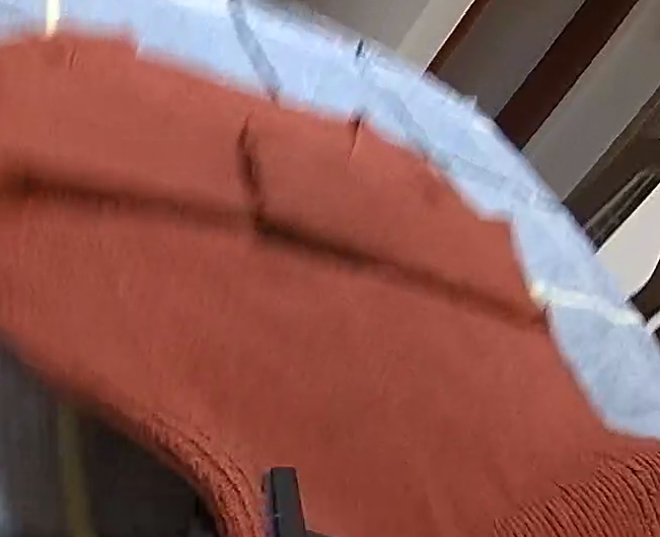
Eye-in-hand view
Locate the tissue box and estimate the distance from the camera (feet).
There isn't a tissue box in this view.
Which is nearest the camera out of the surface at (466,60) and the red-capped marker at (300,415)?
The camera can't see the red-capped marker from here.
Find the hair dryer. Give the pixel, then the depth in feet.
I can't see the hair dryer here.
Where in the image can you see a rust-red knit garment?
(251,274)
